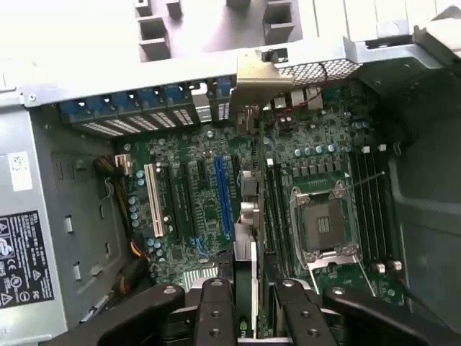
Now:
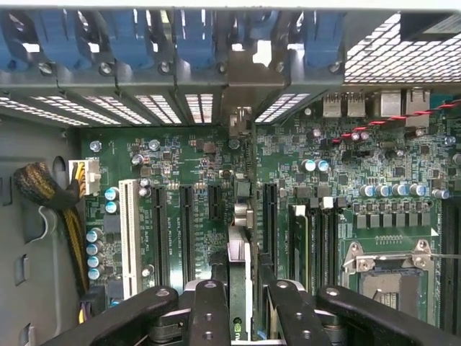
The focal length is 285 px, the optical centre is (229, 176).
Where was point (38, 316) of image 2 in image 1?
[110, 241]
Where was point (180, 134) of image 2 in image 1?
[176, 133]
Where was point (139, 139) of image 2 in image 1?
[152, 139]
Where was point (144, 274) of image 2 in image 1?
[165, 219]
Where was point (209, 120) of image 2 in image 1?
[192, 122]
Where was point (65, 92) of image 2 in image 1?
[120, 117]
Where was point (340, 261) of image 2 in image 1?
[287, 200]
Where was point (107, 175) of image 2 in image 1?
[136, 164]
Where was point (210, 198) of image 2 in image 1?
[199, 170]
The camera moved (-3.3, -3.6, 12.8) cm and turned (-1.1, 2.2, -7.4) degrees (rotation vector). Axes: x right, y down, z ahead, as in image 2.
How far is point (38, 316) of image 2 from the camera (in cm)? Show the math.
Match in image 1: (110, 241)
Lens distortion: small
With the camera's turn undone = (110, 241) rotated by (1.1, -2.2, 7.4) degrees = (90, 220)
Disparity in y = 220 - 316 = -96 px
Pixels from centre = 220 - 176 = 44 px
Depth = (focal length · move down - pixels from centre · move ahead) / disparity = (285 · (-3.6) - 44 · 12.8) / (-96) = (-1026 - 563.2) / (-96) = -1589.2 / (-96) = 16.6 cm
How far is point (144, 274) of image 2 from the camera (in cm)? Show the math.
Match in image 1: (165, 219)
Lens distortion: small
With the camera's turn undone = (165, 219) rotated by (1.1, -2.2, 7.4) degrees = (149, 204)
Disparity in y = 204 - 274 = -70 px
Pixels from centre = 204 - 176 = 28 px
Depth = (focal length · move down - pixels from centre · move ahead) / disparity = (285 · (-3.6) - 28 · 12.8) / (-70) = (-1026 - 358.4) / (-70) = -1384.4 / (-70) = 19.8 cm
